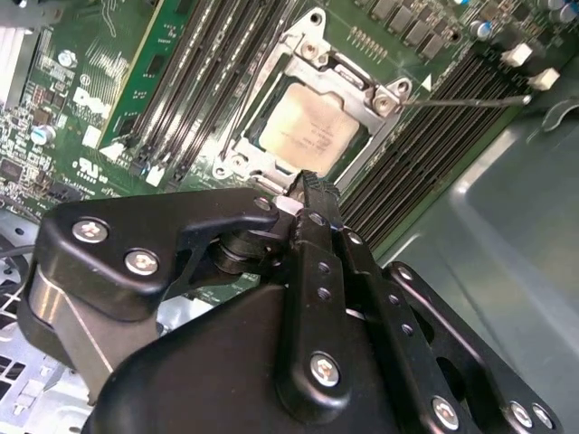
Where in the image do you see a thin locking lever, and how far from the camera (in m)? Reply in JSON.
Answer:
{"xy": [470, 101], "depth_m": 0.188}

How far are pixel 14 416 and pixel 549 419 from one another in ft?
0.824

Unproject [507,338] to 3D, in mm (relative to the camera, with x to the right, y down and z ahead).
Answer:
(88, 49, 142)

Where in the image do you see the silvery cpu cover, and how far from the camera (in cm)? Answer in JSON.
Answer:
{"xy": [348, 74], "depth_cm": 17.8}

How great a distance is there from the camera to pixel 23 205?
21.8 centimetres

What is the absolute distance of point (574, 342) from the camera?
122mm

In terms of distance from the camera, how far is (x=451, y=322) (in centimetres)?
10.5

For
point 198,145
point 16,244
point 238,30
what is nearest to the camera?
point 238,30

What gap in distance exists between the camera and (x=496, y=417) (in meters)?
0.080

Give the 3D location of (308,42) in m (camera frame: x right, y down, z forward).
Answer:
(0.010, -0.083, 0.171)

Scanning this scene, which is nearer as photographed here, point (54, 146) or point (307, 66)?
point (307, 66)

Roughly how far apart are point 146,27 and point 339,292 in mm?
160

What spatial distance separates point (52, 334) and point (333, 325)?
0.058 m

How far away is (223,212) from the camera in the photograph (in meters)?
0.098

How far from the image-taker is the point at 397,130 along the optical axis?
196mm

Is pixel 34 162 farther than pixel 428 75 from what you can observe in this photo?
Yes

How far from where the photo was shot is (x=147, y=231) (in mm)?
77

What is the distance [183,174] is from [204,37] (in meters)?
0.071

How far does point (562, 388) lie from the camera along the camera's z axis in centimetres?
11.9
